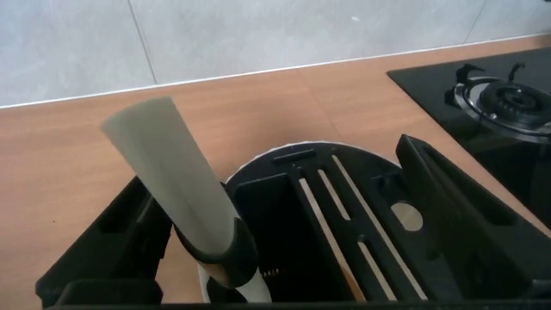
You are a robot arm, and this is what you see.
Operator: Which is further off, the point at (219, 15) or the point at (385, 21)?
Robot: It would be the point at (385, 21).
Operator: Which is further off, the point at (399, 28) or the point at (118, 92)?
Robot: It would be the point at (399, 28).
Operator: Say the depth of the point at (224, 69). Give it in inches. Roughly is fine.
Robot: That's 24 in.
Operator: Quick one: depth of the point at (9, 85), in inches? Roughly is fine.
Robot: Roughly 20 in.
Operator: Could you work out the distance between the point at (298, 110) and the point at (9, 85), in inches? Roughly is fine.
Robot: About 21 in.
